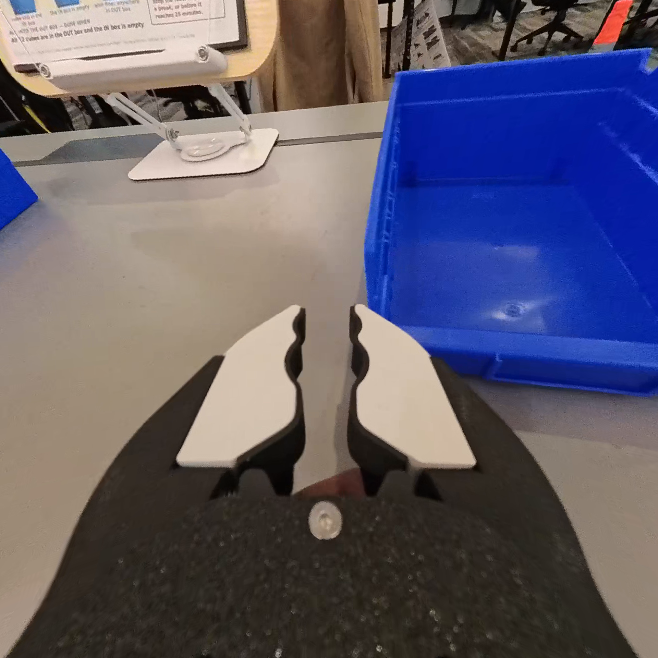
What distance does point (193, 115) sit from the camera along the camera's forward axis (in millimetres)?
2433

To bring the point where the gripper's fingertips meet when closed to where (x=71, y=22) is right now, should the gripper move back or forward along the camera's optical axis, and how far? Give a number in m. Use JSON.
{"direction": "forward", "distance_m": 0.158}

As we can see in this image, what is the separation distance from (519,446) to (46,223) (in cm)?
56.2

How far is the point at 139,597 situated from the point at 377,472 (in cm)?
5.2

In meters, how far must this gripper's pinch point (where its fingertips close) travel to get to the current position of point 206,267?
0.199

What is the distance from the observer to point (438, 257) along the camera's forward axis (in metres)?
0.258

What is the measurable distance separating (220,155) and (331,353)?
1.395 ft

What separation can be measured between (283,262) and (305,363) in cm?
12.2

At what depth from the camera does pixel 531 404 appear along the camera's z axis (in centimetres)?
17.1

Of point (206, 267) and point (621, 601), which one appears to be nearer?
point (621, 601)

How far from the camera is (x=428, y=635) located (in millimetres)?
38

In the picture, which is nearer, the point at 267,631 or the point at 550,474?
the point at 267,631

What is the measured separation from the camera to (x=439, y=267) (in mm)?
250

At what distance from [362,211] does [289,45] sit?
156.6 cm

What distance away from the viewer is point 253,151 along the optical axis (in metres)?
0.445

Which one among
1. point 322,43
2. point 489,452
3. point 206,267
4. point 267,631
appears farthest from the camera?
point 322,43

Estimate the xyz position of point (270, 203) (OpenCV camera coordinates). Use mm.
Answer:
(-75, -159, 351)

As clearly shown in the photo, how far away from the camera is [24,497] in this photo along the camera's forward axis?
0.554 feet

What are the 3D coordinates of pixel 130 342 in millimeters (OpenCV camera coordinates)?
(-169, 12, 236)

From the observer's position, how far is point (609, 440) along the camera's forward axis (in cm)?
15.5

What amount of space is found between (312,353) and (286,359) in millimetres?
117

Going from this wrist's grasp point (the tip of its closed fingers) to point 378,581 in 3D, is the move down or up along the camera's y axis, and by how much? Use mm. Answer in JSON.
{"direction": "down", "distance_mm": 48}

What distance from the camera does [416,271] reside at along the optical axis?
0.822ft

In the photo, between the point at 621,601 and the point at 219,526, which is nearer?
the point at 219,526

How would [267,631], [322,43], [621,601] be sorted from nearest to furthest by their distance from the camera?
1. [267,631]
2. [621,601]
3. [322,43]

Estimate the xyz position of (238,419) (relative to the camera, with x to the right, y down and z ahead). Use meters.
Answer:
(-0.024, 0.024, 0.072)

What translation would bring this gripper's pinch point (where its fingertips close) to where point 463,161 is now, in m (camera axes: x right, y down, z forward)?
(0.159, -0.187, 0.182)
